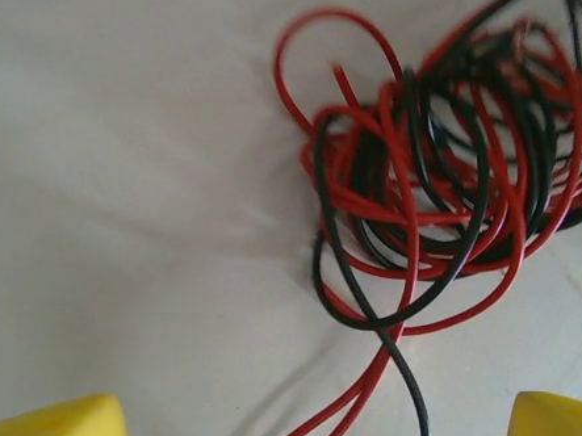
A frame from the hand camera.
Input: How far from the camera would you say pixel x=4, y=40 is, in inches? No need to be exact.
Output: Roughly 6 inches from the viewpoint.
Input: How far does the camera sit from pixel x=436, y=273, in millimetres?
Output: 183 millimetres.
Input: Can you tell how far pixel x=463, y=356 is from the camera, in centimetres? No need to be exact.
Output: Estimated at 20 centimetres.
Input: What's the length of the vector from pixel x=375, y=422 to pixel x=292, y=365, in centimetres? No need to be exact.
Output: Close to 4 centimetres.
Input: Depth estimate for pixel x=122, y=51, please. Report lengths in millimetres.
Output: Roughly 167 millimetres.
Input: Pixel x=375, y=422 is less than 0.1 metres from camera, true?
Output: No.
